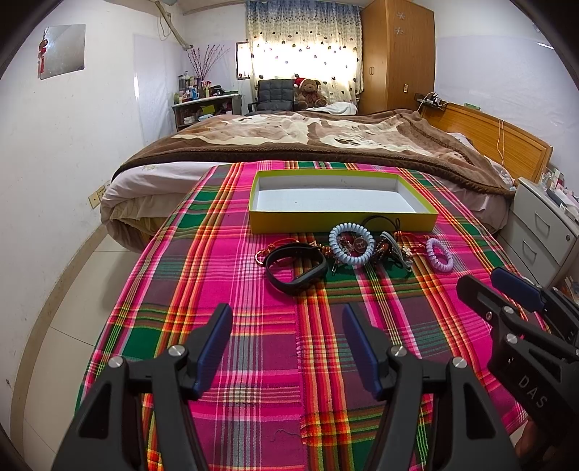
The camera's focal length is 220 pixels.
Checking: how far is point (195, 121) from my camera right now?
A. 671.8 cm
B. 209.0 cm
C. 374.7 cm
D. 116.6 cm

B.

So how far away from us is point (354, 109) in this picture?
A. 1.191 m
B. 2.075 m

B.

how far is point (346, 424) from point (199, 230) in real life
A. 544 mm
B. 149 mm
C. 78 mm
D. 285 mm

D.

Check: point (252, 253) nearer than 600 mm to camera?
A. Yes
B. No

A.

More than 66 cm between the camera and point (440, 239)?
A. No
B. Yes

A.

